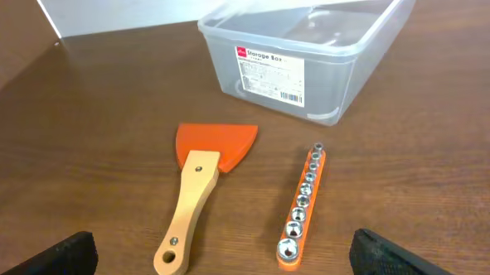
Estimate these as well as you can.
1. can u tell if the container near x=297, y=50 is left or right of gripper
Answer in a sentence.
Relative to the end effector, the container falls on the right.
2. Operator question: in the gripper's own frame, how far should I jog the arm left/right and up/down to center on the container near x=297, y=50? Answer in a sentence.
To center the container near x=297, y=50 on the tool axis, the gripper moves 65mm to the right and 46mm up.
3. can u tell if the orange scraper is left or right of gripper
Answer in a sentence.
Relative to the end effector, the orange scraper falls on the left.
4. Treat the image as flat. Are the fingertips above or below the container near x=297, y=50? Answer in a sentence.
The fingertips appear below the container near x=297, y=50 in the image.
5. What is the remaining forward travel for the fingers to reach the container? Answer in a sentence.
The along-axis distance from the fingertips to the container works out to 187mm.
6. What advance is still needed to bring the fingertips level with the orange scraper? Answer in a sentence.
The approach depth from the fingertips to the orange scraper is about 200mm.
